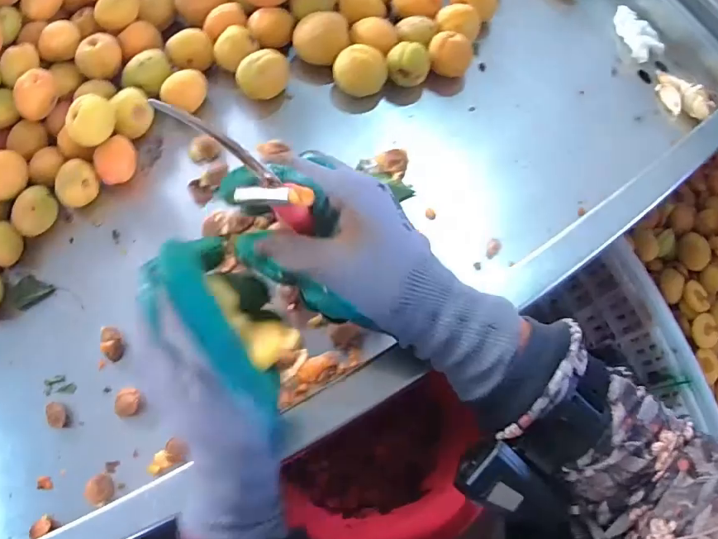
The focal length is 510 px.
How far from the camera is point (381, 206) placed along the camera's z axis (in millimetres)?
259

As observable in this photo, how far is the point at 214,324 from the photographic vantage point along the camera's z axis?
223 mm

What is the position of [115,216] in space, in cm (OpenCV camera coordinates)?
(-20.1, -4.7, 39.1)

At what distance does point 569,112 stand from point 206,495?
1.419 ft

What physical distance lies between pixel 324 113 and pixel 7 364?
13.64 inches

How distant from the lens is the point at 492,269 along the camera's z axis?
0.377m

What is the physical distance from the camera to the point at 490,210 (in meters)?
0.401

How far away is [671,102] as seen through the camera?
44.6 cm

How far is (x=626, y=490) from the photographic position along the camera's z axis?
24.6 cm

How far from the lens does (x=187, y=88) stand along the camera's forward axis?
0.407 m

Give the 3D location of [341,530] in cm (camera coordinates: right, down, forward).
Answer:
(-1.0, 30.5, 55.0)

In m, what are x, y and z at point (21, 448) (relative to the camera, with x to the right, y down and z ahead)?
(-0.257, 0.139, 0.316)

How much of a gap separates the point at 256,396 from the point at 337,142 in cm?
26.7

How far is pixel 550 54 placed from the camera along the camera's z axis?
0.471m

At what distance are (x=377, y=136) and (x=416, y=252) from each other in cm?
20.3

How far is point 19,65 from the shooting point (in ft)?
1.210

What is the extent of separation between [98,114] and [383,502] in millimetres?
540
